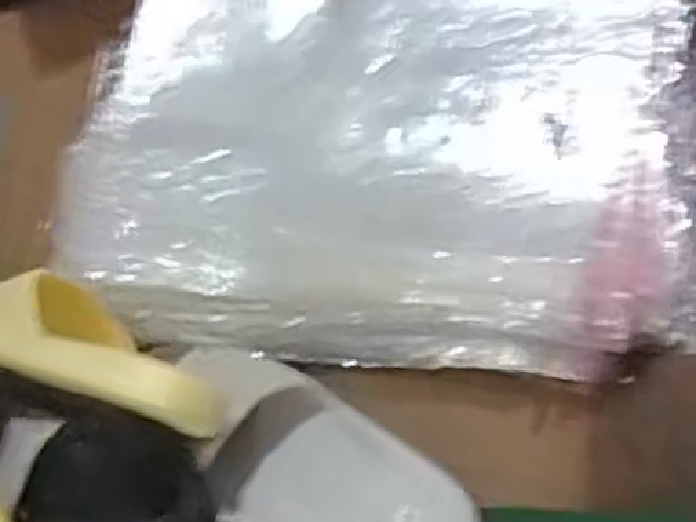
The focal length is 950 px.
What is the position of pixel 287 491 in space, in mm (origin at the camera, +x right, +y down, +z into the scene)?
(-36, 139, 590)

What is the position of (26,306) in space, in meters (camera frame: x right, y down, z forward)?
(-0.192, 0.027, 0.598)

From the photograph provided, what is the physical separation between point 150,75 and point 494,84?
255mm

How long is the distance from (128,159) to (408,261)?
21.2cm

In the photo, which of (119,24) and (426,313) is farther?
(119,24)

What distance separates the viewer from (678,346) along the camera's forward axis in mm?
631

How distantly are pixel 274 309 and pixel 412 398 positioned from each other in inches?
4.31

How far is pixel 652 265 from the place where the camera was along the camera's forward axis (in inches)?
23.51

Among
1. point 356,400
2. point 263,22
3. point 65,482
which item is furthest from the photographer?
point 263,22

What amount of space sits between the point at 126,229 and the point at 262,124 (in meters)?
0.119

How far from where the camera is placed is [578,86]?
65.3 cm

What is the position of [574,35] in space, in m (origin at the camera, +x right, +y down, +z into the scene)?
(0.162, -0.162, 0.669)

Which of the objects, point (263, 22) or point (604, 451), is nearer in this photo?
point (604, 451)

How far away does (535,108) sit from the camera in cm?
65.2

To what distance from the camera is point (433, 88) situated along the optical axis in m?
0.679

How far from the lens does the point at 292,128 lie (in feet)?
2.243

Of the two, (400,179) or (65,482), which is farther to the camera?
(400,179)

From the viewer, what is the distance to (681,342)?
0.632m

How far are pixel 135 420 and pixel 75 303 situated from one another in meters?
0.095

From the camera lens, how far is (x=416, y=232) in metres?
0.619

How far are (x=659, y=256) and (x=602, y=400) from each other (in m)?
0.102

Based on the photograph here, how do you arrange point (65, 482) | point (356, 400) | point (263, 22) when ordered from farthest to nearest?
point (263, 22) → point (356, 400) → point (65, 482)

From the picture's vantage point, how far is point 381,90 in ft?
2.263
